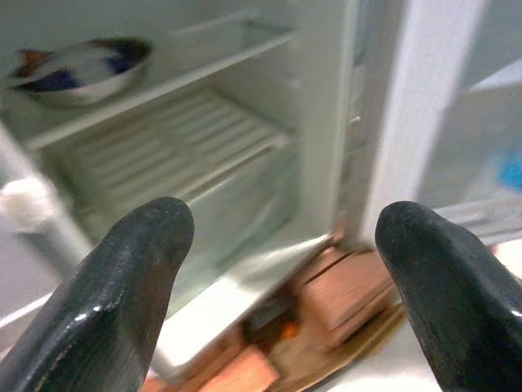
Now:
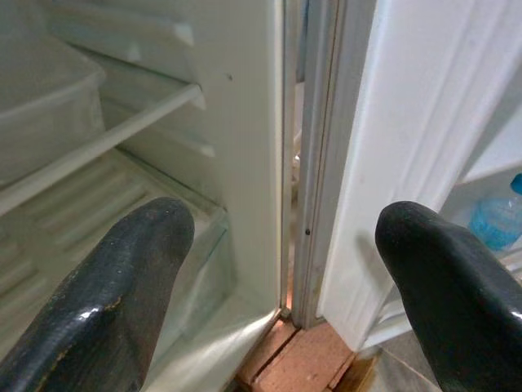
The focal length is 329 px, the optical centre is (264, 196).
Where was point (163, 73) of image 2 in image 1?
[270, 27]
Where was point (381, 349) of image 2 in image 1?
hidden
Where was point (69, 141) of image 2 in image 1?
[222, 50]
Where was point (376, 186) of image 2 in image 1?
[406, 96]
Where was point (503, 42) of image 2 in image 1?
out of view
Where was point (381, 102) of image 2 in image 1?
[409, 31]
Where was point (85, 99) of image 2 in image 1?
[234, 25]
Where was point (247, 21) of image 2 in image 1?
out of view
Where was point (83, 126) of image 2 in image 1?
[230, 42]
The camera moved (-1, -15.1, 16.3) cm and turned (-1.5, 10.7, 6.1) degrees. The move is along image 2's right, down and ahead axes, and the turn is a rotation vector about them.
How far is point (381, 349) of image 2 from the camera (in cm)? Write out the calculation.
Match in image 1: hidden, so can't triangulate
Depth by eye ~ 79.0 cm
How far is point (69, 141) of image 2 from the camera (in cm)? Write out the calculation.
Match in image 1: (222, 50)
Lens distortion: small
With the camera's turn undone = (222, 50) rotated by (1.5, -10.7, -6.1) degrees = (139, 41)
Parallax in y = 41 - 141 = -100 px
Pixels from centre = 41 - 196 = -155 px
Depth = (focal length * move down - pixels from centre * move ahead) / parallax = (329 * (-15.1) - (-155) * 16.3) / (-100) = (-4967.9 - (-2526.5)) / (-100) = -2441.4 / (-100) = 24.4 cm
